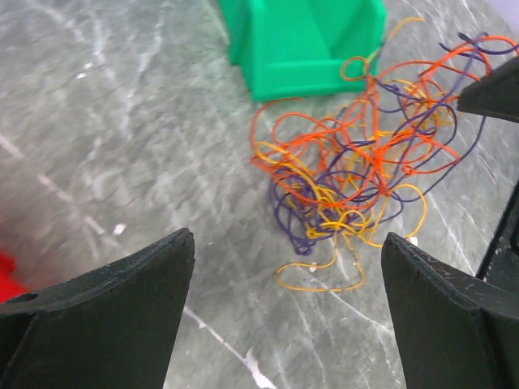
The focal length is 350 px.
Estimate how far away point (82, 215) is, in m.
0.23
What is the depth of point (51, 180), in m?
0.23
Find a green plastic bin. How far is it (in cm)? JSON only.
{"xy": [297, 36], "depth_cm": 35.2}
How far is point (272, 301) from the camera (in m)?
0.26
